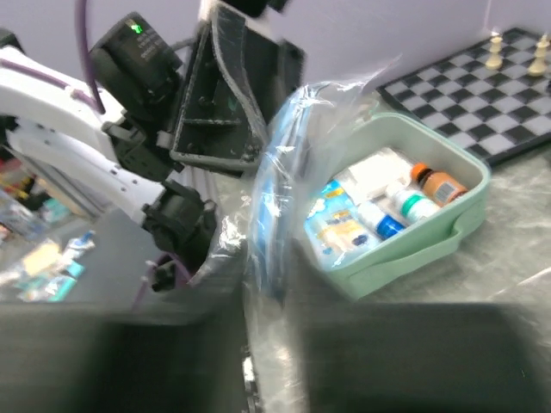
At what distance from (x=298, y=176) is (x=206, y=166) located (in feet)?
0.256

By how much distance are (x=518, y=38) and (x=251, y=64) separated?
715 millimetres

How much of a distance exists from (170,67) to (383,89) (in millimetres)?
548

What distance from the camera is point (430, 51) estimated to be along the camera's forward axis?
781 mm

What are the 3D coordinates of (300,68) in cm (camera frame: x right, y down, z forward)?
(1.3, -9.6, 23.8)

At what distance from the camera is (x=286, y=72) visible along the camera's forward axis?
0.225 m

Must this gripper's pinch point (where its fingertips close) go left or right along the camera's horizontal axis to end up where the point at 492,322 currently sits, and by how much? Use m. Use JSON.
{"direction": "right", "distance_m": 0.026}

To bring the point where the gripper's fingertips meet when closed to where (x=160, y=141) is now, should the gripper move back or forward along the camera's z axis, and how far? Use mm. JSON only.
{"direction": "forward", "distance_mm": 76}

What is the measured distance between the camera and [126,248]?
0.672 m

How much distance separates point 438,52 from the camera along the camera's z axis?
790mm

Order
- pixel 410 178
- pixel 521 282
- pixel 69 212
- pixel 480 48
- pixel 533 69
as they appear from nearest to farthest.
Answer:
pixel 521 282 → pixel 410 178 → pixel 533 69 → pixel 480 48 → pixel 69 212

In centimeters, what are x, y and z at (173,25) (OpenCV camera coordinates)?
(-19.5, -32.2, 60.3)

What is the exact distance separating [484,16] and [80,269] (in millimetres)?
1037

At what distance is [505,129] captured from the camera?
52.4 cm

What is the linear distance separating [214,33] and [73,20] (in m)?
0.520

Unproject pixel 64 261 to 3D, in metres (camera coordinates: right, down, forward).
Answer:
(-0.453, 0.118, 0.697)

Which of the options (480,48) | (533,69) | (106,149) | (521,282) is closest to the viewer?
(106,149)

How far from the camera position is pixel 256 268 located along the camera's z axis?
0.422 feet

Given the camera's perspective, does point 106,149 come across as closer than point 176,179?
Yes

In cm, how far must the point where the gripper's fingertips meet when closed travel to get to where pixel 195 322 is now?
8.5

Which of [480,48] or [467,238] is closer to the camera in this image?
[467,238]

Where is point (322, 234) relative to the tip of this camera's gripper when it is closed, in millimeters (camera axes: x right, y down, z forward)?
(65, 26, 353)

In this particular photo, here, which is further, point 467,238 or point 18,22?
point 18,22

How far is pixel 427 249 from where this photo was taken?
38.7 cm

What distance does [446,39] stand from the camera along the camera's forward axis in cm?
77.4

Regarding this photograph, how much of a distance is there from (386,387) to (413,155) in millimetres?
569

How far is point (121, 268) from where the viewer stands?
636mm
